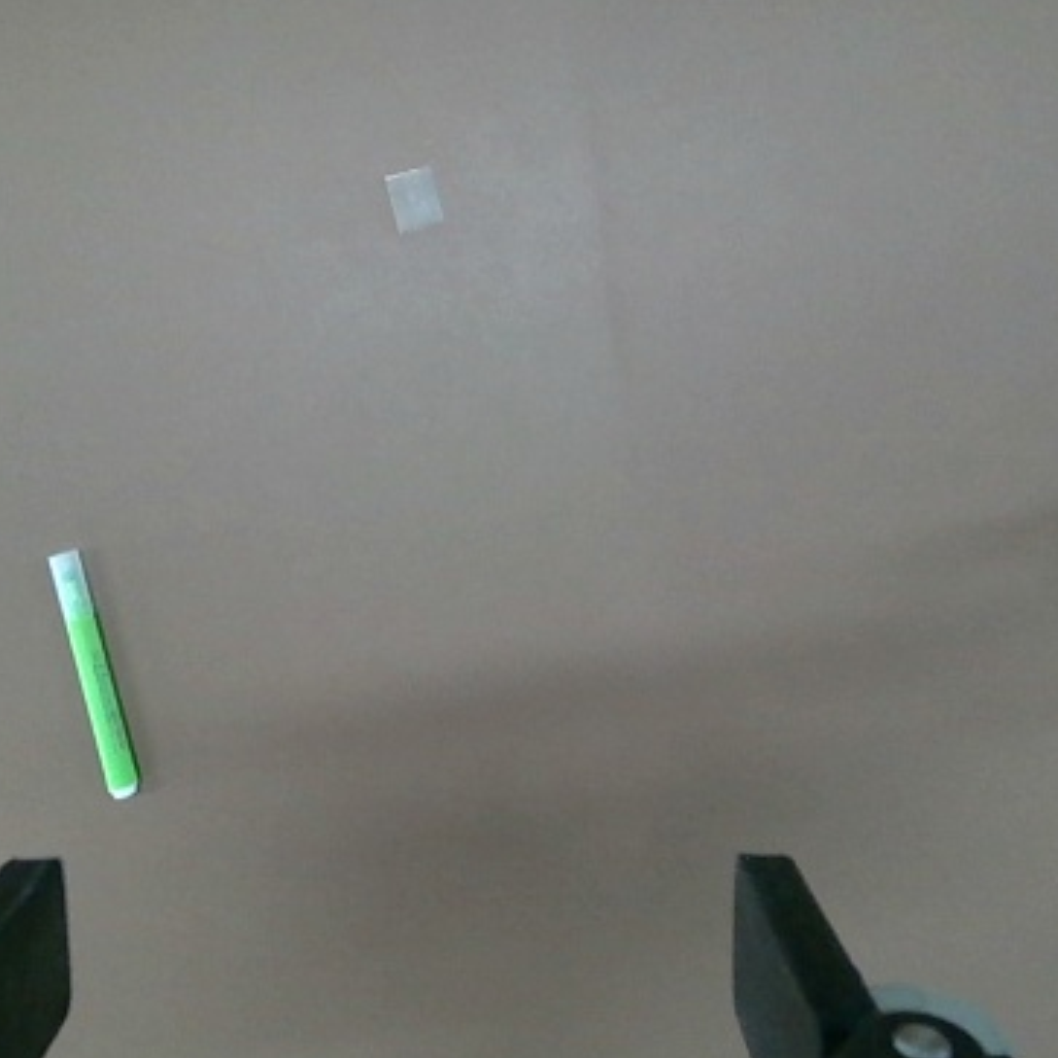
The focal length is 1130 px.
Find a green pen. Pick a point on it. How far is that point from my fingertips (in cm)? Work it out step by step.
Where the fingertips would meet: pixel (404, 879), depth: about 16.4 cm
Green pen: pixel (68, 569), depth: about 58.7 cm
Ahead = object depth - fingertip depth = 58.7 - 16.4 = 42.3 cm
Right of the fingertips: about -20.1 cm
Down from the fingertips: about -0.1 cm
Distance = sqrt(ahead^2 + right^2 + down^2) = sqrt(42.3^2 + (-20.1)^2 + (-0.1)^2) = 46.8 cm
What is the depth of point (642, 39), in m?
0.566
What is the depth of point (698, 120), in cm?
56.7
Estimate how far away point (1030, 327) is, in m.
0.564
